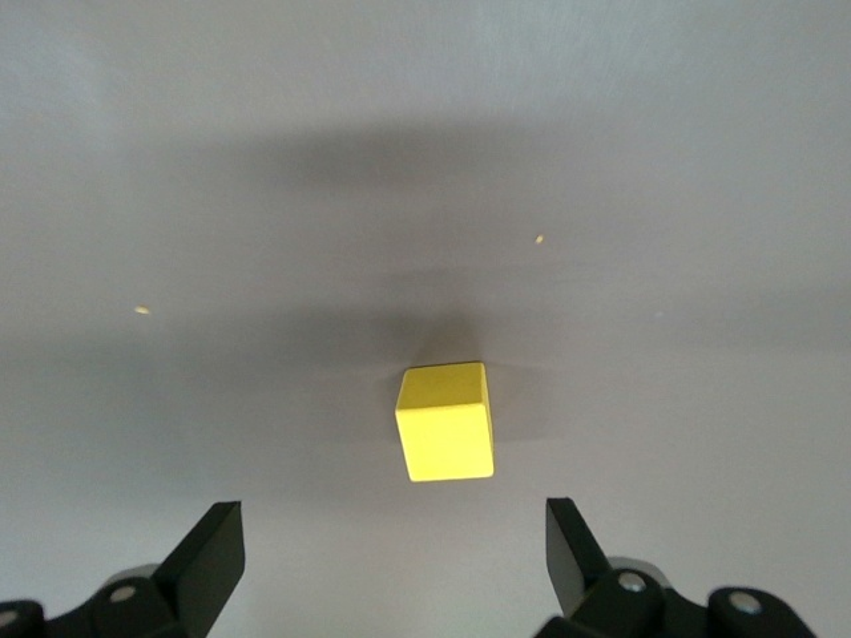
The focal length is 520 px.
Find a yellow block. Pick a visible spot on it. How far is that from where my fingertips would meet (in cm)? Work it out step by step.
Where the fingertips would meet: at (395, 508), depth ≈ 16.4 cm
Yellow block: at (442, 408), depth ≈ 27.4 cm
Ahead = object depth - fingertip depth = 27.4 - 16.4 = 11.0 cm
Right of the fingertips ≈ 1.8 cm
Down from the fingertips ≈ -1.3 cm
Straight-line distance = √(ahead² + right² + down²) = √(11.0² + 1.8² + (-1.3)²) = 11.2 cm
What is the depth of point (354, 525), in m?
0.383
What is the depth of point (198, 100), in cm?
26.9
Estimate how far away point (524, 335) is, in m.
0.305
